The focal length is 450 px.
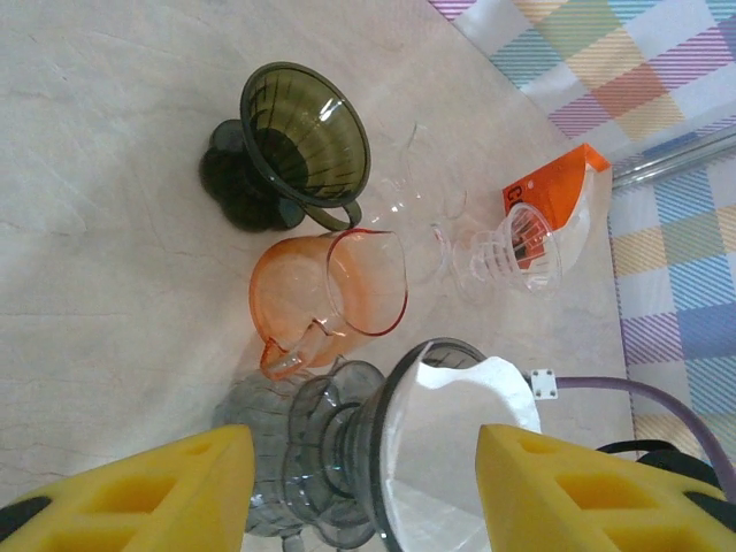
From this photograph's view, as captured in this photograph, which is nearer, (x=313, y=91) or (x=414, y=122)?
(x=313, y=91)

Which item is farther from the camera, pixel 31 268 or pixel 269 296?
pixel 269 296

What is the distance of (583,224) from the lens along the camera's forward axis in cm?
53.6

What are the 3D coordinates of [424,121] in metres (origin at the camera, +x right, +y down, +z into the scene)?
(0.078, -0.190, 0.548)

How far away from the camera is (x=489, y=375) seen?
203 mm

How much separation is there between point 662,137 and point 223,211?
85.5cm

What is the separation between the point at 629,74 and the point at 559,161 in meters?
0.30

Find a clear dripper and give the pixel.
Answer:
[507,260]

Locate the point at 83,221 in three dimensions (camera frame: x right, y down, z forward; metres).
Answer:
(-0.173, -0.035, 0.278)

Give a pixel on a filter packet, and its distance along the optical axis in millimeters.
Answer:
[553, 197], 556 millimeters

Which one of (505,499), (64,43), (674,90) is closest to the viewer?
(505,499)

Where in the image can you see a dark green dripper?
(303,144)

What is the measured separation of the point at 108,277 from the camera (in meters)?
0.28

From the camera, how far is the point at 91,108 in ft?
0.97

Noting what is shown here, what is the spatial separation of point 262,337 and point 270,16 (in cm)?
30.2

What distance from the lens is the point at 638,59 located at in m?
0.68

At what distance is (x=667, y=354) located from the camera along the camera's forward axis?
0.78 metres

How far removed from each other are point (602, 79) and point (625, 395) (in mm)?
520

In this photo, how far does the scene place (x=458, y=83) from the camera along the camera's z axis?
624 millimetres

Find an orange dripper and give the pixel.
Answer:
[334, 293]

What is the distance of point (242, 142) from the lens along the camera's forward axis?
0.35m
